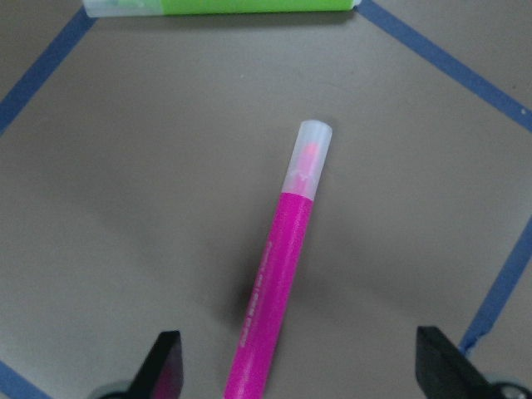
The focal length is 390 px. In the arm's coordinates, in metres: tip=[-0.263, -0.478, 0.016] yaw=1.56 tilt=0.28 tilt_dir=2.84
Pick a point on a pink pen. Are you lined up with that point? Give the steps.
Pink pen: pixel (246, 381)
Spot straight below the gripper: (291, 331)
Error right in the image ≈ -0.021 m
Error up in the image ≈ -0.018 m
Image right, in the arm's axes = (cos(yaw), sin(yaw)) = (cos(1.56), sin(1.56)) = (0.011, 1.000)
Image up, in the arm's axes = (-sin(yaw), cos(yaw)) = (-1.000, 0.011)
Move = error right × image right + error up × image up = -0.021 × (0.011, 1.000) + (-0.018) × (-1.000, 0.011) = (0.018, -0.021) m
New position = tip + move = (-0.263, -0.478) + (0.018, -0.021) = (-0.245, -0.499) m
Length of the move = √(0.018² + (-0.021)²) = 0.028 m
Lined up (within 0.02 m)? 0.028 ≥ 0.02, so no
